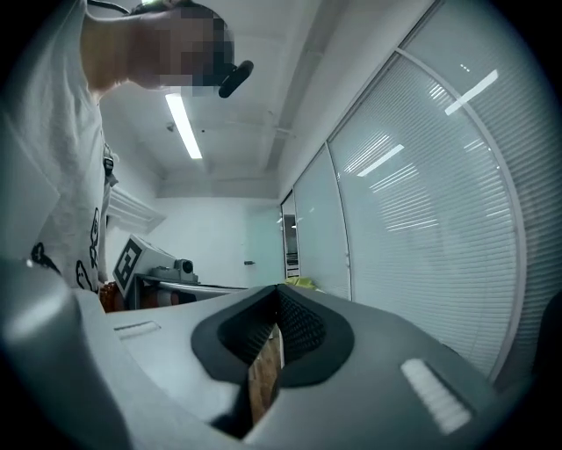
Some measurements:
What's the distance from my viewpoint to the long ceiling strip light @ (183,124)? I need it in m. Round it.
1.2 m
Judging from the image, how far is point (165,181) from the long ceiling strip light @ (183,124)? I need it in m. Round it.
2.3 m
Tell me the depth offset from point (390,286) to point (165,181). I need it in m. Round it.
2.0 m
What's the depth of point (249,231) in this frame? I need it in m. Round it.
2.9 m
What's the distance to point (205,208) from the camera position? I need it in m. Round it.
2.8 m
